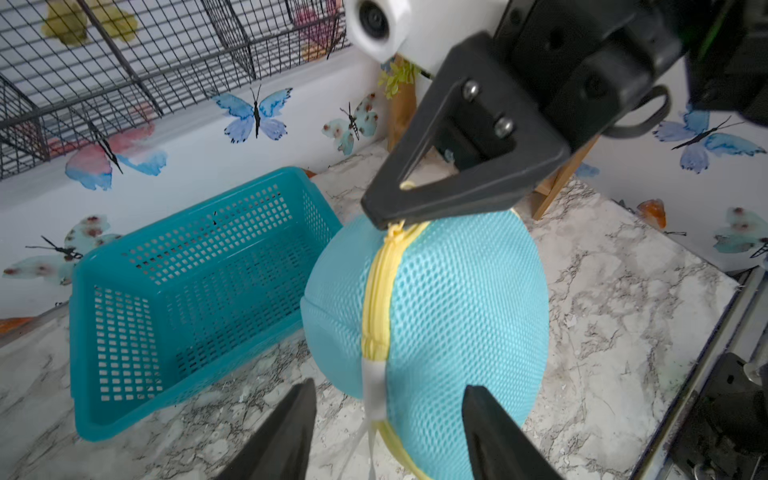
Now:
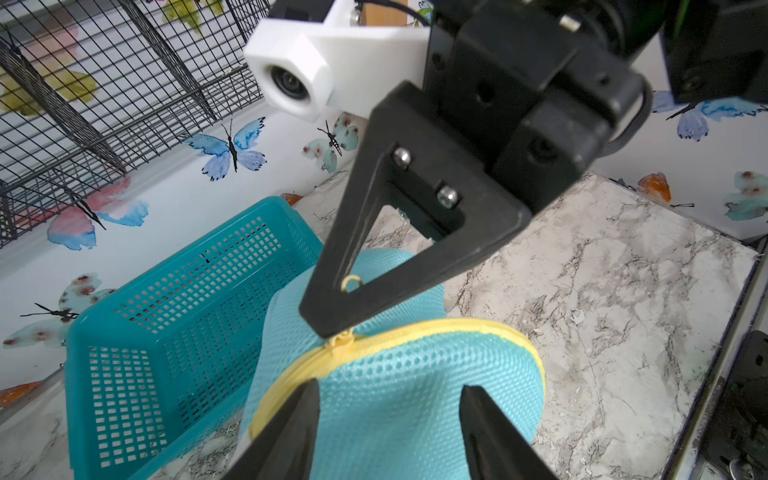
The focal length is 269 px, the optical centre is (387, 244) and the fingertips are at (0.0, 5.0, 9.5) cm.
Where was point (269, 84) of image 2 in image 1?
[355, 20]
